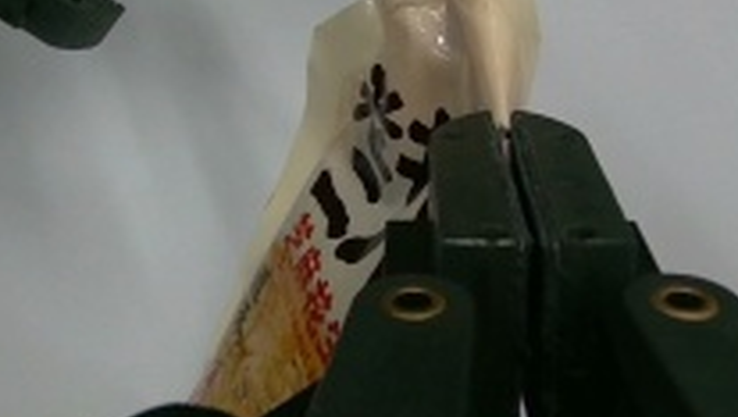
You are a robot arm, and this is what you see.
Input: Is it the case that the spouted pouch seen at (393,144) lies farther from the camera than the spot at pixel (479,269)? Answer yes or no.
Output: Yes
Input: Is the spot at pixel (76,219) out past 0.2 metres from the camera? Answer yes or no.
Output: Yes
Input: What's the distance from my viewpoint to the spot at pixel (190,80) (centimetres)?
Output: It's roughly 28.3 centimetres from the lens.
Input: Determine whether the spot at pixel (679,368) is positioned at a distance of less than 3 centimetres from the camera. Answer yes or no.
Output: No
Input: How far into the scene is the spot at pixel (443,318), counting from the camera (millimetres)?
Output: It's 69 millimetres away.
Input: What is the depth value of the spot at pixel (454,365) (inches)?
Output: 2.5 inches from the camera.
